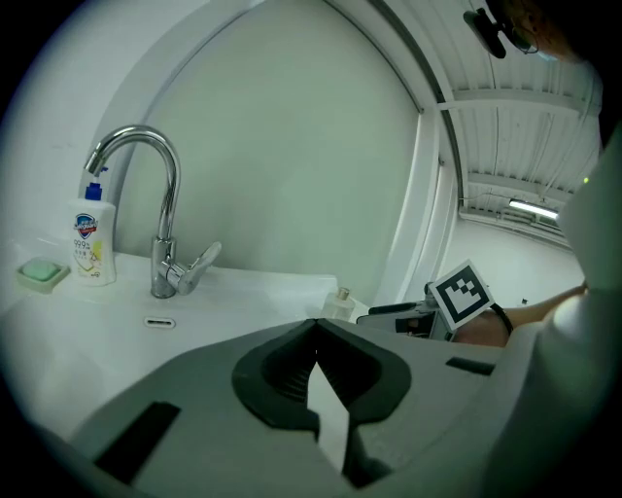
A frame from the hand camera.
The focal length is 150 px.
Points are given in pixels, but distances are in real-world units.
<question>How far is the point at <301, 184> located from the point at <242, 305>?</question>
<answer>41.2 centimetres</answer>
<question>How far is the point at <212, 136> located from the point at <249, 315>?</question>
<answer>44.9 centimetres</answer>
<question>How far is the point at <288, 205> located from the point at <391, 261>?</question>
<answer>82.4 centimetres</answer>
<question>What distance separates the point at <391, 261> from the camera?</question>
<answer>95.0 centimetres</answer>
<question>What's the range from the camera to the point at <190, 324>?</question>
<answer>17.7 centimetres</answer>
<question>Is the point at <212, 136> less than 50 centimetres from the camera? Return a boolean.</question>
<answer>true</answer>
